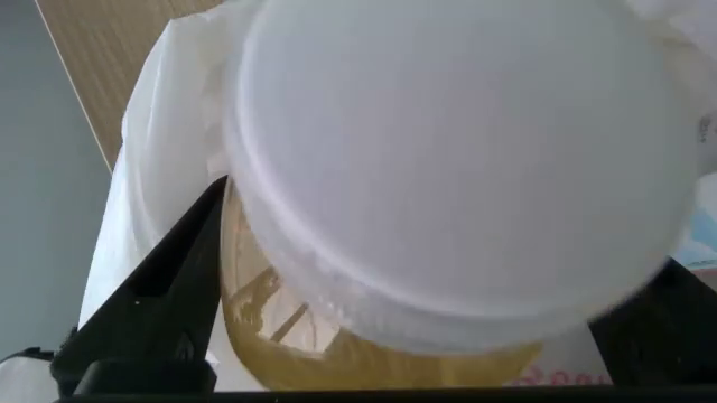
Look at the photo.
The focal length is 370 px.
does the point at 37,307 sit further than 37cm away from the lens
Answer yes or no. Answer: yes
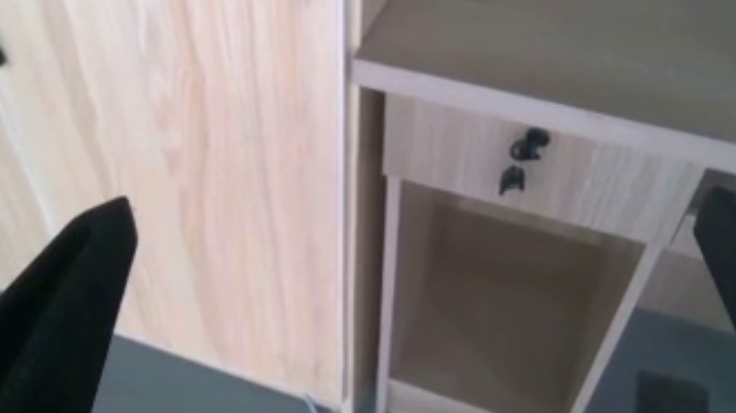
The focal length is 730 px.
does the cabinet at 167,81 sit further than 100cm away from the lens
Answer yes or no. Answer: no
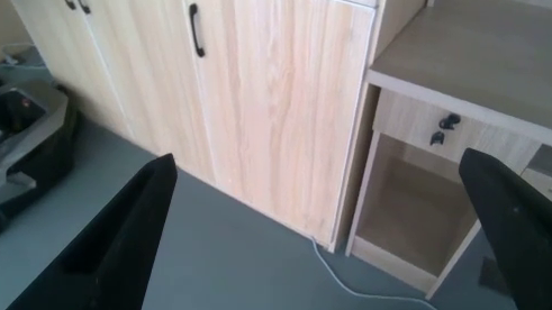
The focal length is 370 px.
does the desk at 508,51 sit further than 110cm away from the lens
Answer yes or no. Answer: no
